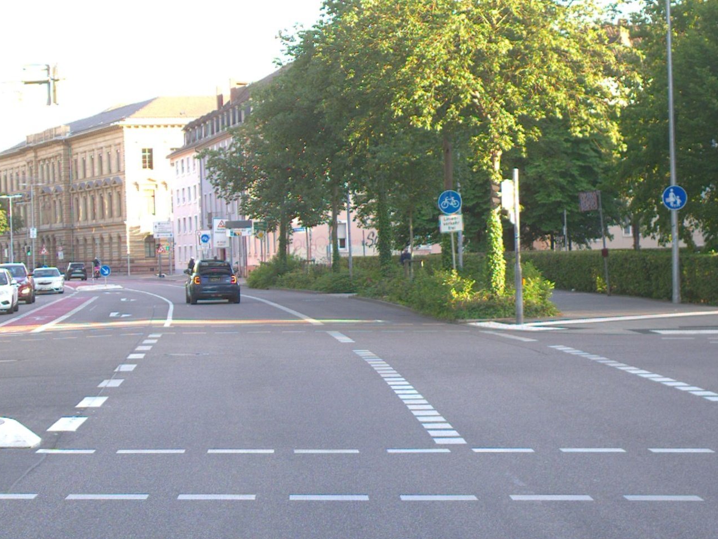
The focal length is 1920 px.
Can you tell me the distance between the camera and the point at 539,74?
44366 mm

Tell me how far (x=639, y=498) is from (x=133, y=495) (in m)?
3.24

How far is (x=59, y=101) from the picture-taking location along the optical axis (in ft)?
136

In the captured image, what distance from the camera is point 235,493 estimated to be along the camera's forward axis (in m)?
12.4

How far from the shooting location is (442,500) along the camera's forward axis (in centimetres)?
1220

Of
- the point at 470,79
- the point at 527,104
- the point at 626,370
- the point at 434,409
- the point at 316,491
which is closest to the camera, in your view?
the point at 316,491

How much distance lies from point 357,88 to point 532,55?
4.53m

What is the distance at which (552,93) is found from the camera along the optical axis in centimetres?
4387

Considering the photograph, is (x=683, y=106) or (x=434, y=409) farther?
(x=683, y=106)

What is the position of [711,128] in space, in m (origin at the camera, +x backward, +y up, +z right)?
(-47.57, 3.45, 8.68)

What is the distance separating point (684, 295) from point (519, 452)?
36.3 meters

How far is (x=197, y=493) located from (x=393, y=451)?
10.8ft

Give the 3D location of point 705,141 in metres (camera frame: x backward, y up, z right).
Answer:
(-48.34, 3.19, 8.68)

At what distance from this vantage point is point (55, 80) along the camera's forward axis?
41481mm

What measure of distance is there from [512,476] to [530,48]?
1148 inches

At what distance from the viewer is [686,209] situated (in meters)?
47.4

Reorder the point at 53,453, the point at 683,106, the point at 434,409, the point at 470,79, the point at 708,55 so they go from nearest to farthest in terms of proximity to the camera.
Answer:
1. the point at 53,453
2. the point at 434,409
3. the point at 470,79
4. the point at 708,55
5. the point at 683,106

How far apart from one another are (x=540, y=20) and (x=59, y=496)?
32775 millimetres

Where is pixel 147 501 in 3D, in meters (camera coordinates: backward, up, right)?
(-12.00, -1.45, -1.33)

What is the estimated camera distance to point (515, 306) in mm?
43698

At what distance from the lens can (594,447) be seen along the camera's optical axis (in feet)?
51.3

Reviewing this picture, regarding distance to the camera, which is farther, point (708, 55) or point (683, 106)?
point (683, 106)

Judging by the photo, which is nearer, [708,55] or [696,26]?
[708,55]
